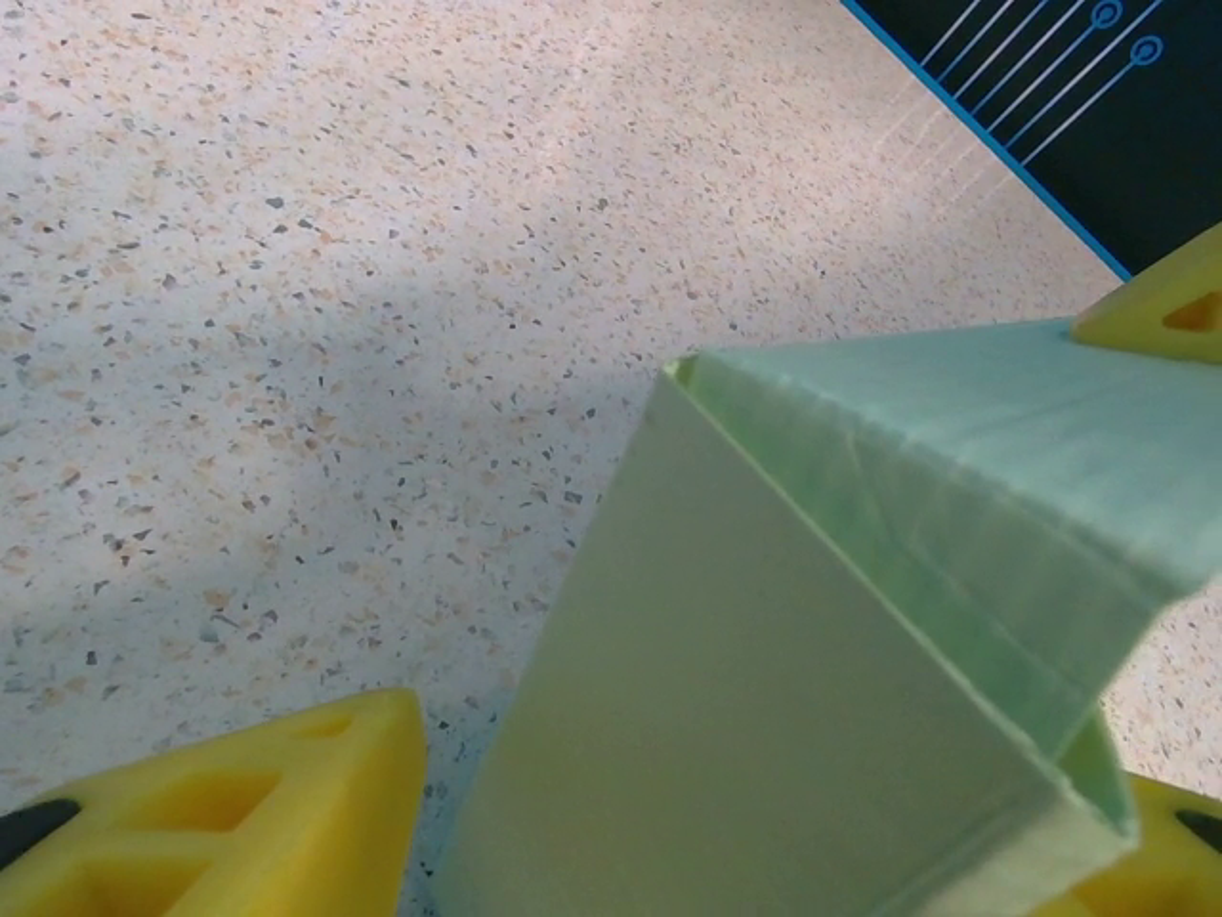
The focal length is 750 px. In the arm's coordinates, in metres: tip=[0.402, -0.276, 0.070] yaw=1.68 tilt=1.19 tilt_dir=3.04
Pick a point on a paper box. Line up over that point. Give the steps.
Paper box: pixel (871, 568)
Where the gripper would land: (621, 730)
Gap right in the picture ≈ -0.005 m, ignoring height (the point only appears right of the landing spot because of the viewpoint)
Gap up in the picture ≈ -0.002 m
Picture right, in the arm's axes = (cos(yaw), sin(yaw)) = (cos(1.68), sin(1.68)) = (-0.109, 0.994)
Picture up, in the arm's axes = (-sin(yaw), cos(yaw)) = (-0.994, -0.109)
Move = gap right × picture right + gap up × picture up = -0.005 × (-0.109, 0.994) + (-0.002) × (-0.994, -0.109) = (0.003, -0.005) m
Target = tip + move = (0.402, -0.276) + (0.003, -0.005) = (0.405, -0.281) m
Length of the move = √(0.003² + (-0.005)²) = 0.006 m
Already lined up (within 0.02 m)? 0.006 < 0.02, so yes
